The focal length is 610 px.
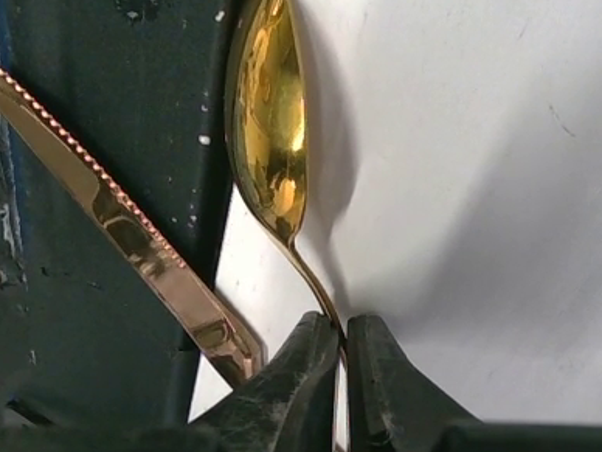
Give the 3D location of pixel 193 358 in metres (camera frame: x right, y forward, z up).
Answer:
(-0.034, 0.197, -0.042)

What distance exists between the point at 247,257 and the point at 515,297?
0.223 ft

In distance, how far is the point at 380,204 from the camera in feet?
0.419

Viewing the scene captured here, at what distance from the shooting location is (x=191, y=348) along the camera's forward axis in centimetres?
19.5

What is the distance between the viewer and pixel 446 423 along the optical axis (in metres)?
0.075

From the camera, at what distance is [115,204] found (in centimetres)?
16.4

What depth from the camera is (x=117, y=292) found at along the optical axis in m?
0.196

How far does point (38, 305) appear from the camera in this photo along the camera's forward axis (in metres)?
0.223

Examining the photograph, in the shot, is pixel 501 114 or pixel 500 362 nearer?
pixel 501 114

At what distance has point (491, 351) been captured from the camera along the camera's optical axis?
0.133 m

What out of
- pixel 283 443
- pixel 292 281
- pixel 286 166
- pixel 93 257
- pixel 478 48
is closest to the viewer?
pixel 283 443

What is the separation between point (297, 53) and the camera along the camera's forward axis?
11.6cm

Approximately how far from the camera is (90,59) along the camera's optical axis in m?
0.149

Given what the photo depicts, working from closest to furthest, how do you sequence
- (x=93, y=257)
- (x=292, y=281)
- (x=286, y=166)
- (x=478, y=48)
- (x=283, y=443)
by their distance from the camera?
(x=283, y=443)
(x=478, y=48)
(x=286, y=166)
(x=292, y=281)
(x=93, y=257)

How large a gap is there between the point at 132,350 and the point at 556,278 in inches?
5.72

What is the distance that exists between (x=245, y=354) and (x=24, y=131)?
83 mm

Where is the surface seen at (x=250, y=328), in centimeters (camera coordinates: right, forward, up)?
(-1.4, 17.0, -2.9)

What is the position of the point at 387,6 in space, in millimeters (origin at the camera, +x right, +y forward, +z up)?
(15, 106, 38)

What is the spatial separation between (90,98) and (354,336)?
9.0cm

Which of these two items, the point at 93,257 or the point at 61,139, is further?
the point at 93,257

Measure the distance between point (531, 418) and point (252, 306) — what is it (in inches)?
3.01

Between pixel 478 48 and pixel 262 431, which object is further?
pixel 478 48

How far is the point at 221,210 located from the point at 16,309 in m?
0.119
